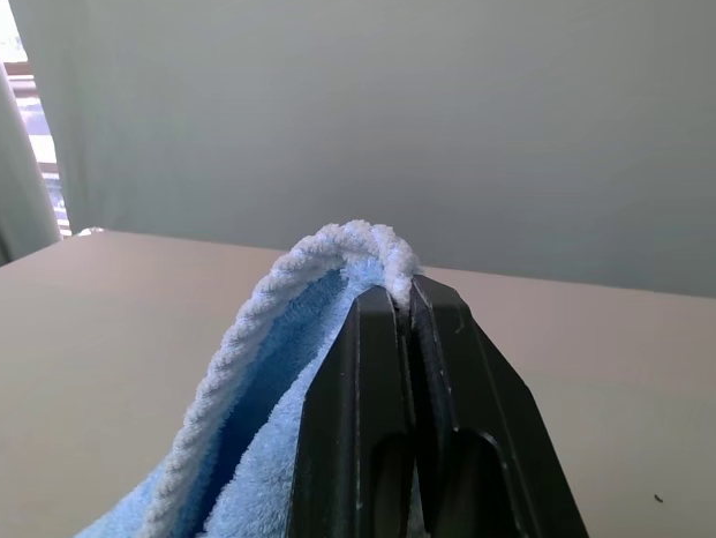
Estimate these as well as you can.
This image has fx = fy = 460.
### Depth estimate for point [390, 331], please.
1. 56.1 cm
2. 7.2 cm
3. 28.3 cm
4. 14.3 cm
2

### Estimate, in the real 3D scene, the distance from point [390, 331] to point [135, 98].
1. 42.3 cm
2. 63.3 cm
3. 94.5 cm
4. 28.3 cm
3

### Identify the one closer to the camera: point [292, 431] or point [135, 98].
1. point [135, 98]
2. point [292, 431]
2

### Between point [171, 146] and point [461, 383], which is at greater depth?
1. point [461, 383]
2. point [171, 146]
2

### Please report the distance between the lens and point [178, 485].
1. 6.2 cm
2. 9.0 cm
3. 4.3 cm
2

